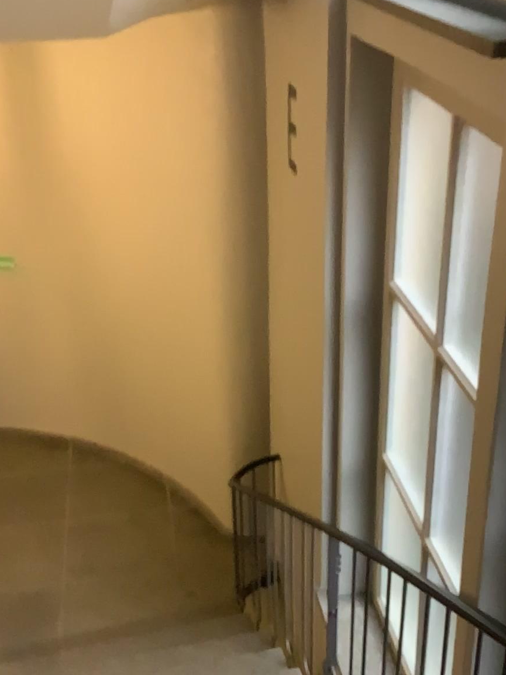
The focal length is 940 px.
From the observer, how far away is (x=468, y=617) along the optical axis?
7.22 feet

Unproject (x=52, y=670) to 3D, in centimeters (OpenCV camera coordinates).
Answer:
(-101, 167, 473)

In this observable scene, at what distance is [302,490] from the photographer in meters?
4.94

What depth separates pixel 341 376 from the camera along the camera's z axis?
4.36m

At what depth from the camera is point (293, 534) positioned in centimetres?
438

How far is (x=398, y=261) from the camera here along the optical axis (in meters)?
3.57

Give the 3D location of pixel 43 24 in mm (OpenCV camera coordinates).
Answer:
(-858, -1283, 3977)

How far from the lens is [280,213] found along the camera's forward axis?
184 inches

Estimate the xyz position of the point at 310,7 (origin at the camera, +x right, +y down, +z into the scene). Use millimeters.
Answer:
(239, -1339, 3880)

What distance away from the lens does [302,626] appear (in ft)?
14.0

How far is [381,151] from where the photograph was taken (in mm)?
3707

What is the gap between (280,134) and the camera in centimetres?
448
